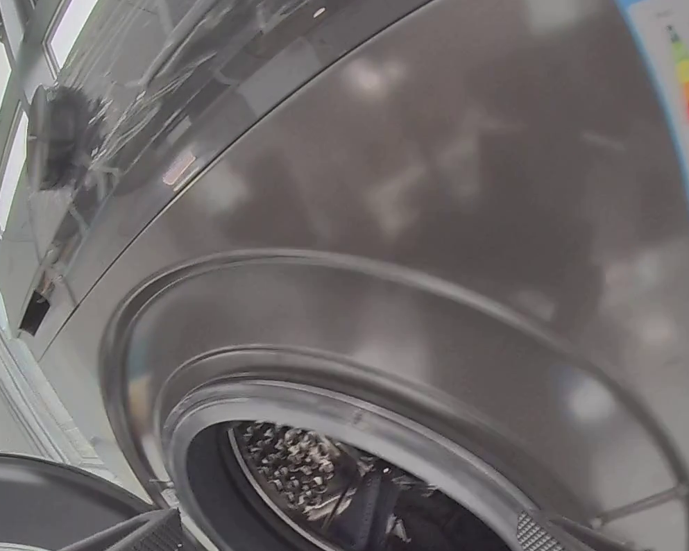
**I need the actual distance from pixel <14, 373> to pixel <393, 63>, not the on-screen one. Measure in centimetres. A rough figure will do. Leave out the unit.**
377

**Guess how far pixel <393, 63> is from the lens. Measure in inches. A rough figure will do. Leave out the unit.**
4

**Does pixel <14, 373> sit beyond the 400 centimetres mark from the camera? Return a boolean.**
False

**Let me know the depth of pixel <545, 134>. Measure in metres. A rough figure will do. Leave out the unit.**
0.09

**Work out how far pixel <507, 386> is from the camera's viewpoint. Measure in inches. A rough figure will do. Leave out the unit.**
5

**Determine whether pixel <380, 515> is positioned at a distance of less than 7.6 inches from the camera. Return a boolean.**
False

